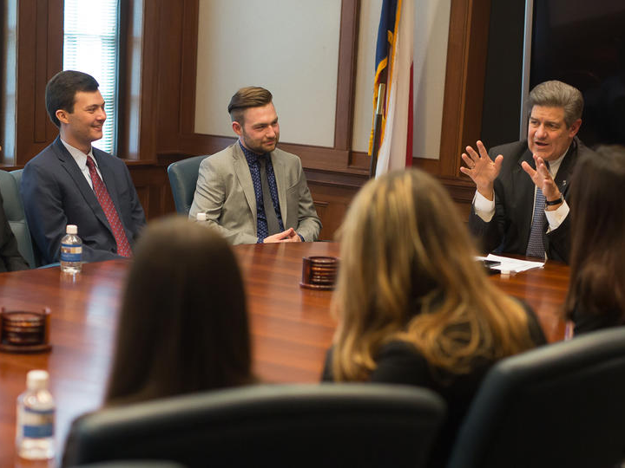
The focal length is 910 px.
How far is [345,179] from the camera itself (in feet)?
20.0

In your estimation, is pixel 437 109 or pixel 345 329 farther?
pixel 437 109

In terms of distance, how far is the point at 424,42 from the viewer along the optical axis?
572 cm

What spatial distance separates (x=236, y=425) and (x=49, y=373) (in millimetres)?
1073

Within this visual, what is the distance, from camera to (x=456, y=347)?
155cm

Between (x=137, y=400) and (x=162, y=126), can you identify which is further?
(x=162, y=126)

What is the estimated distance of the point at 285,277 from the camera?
3.22 metres

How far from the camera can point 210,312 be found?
1.27 meters

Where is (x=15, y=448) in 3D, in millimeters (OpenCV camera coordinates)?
(-514, 372, 1587)

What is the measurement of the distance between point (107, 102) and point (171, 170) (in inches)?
77.5

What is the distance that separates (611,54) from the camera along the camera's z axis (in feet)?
17.3

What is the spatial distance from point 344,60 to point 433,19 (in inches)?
25.7

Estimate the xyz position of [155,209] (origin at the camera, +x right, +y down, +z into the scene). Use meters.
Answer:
(-1.13, -0.18, 6.59)

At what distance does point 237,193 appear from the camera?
4.41m

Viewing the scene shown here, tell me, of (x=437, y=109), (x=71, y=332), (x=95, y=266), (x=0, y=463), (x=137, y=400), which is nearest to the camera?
(x=137, y=400)

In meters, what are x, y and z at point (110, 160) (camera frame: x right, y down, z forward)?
(-0.95, -0.35, 4.32)

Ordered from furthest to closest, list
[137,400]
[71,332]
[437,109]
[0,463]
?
1. [437,109]
2. [71,332]
3. [0,463]
4. [137,400]

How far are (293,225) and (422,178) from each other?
9.72 ft

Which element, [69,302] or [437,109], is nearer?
[69,302]

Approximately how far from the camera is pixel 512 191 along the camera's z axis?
4045mm

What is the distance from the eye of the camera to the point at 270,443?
1092mm

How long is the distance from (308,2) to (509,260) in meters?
3.05

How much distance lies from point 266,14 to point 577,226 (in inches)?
177
